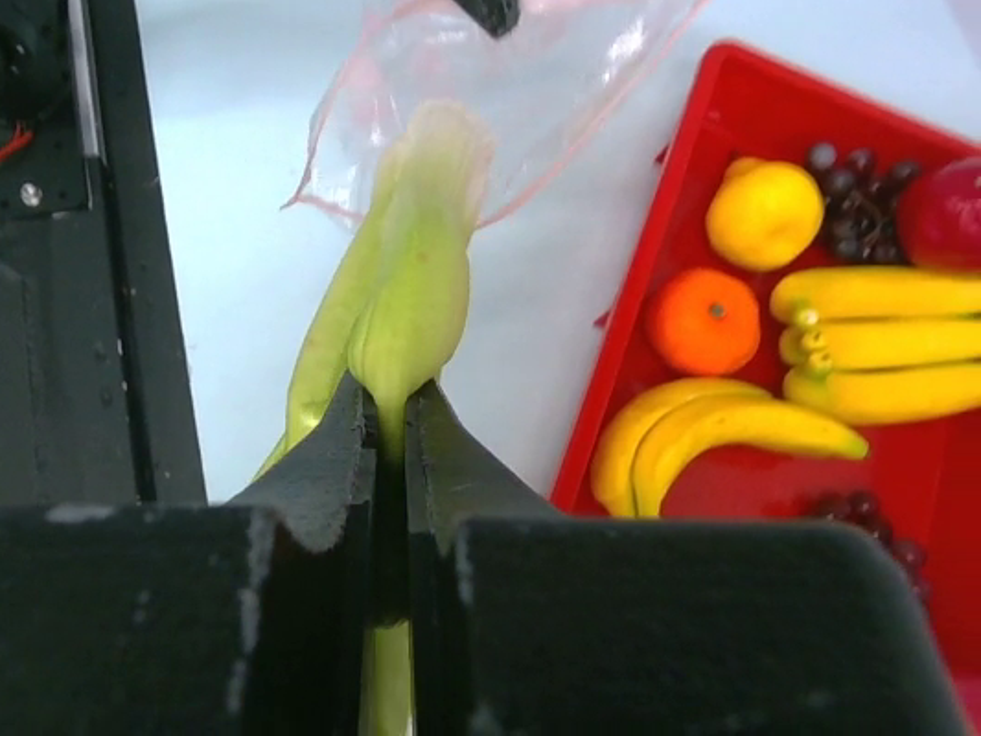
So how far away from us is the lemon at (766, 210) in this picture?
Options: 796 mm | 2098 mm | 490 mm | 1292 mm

490 mm

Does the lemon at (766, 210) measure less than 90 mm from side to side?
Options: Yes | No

Yes

